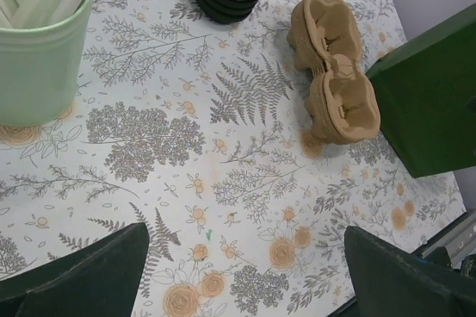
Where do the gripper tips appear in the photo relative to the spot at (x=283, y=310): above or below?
Above.
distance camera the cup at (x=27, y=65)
223 mm.
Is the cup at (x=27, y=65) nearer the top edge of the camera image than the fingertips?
Yes.
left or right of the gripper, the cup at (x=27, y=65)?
Left.
